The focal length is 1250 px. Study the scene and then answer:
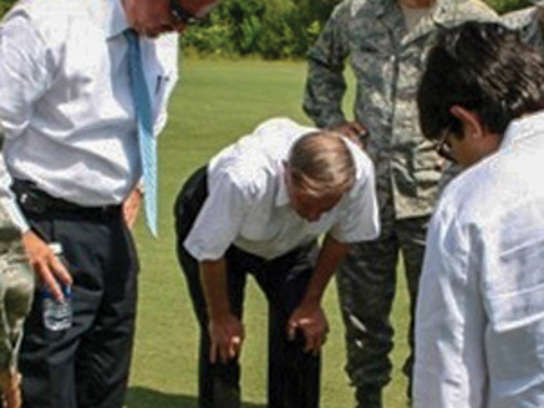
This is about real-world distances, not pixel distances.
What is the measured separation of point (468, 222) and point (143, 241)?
8.08m

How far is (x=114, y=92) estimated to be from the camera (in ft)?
13.7

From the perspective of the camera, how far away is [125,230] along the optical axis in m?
4.49

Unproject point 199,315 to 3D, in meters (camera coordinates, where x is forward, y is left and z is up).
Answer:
(5.57, 0.32, -0.50)

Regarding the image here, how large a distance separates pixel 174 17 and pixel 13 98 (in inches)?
23.3

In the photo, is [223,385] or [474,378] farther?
[223,385]

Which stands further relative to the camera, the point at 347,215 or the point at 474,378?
the point at 347,215

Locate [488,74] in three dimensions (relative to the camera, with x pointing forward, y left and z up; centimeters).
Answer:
(264, -46, 27)

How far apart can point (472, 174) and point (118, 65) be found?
1.89m

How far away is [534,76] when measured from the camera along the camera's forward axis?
2655 mm

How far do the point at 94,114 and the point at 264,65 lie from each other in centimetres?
3356

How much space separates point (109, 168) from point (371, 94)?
77.1 inches

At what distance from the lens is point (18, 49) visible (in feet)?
13.3

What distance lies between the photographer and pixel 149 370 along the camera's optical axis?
7153 millimetres

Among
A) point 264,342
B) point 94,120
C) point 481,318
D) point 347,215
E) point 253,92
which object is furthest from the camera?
point 253,92

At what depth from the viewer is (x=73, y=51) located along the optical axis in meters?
4.06

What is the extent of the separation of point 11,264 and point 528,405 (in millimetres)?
1057

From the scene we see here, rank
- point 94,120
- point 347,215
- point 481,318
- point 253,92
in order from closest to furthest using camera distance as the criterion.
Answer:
1. point 481,318
2. point 94,120
3. point 347,215
4. point 253,92

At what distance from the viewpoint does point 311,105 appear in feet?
20.4

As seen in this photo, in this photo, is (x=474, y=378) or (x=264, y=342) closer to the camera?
(x=474, y=378)

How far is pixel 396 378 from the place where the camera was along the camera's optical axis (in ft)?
22.7

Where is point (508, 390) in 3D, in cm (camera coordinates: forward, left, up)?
(252, -49, -38)

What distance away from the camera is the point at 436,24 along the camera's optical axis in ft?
19.0
